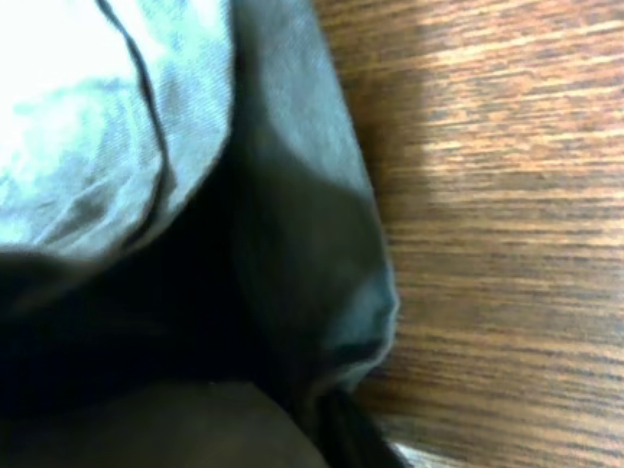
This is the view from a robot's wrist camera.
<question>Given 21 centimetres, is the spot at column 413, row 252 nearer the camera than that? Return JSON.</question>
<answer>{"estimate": true}</answer>
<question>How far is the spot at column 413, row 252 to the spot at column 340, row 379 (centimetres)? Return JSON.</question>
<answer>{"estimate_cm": 2.9}</answer>
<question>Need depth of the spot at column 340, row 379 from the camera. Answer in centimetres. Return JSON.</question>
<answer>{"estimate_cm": 9.2}</answer>
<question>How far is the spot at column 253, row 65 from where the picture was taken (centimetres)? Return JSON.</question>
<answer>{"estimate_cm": 8.9}</answer>
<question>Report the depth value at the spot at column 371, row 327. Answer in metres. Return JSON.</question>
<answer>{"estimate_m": 0.091}</answer>
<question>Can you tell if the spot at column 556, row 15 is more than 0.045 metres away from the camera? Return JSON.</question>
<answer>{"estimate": true}</answer>
